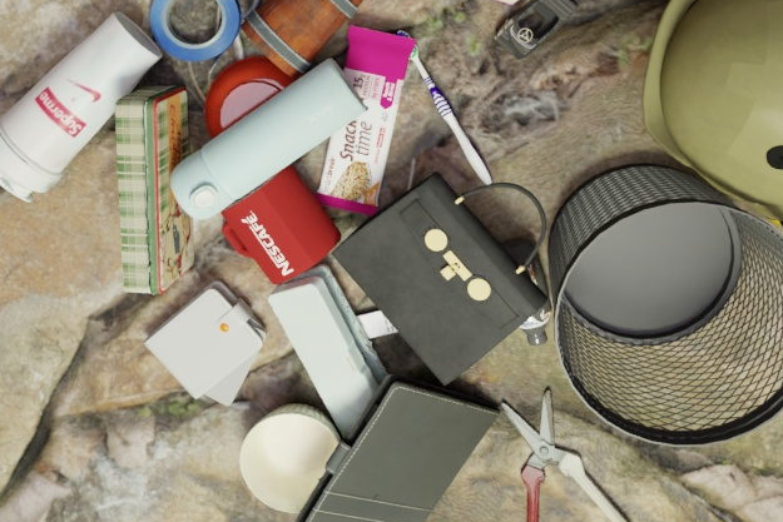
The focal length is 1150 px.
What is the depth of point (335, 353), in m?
1.200
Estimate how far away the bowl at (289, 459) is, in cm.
125.6
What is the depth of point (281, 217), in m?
1.167
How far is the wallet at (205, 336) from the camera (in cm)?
126.0
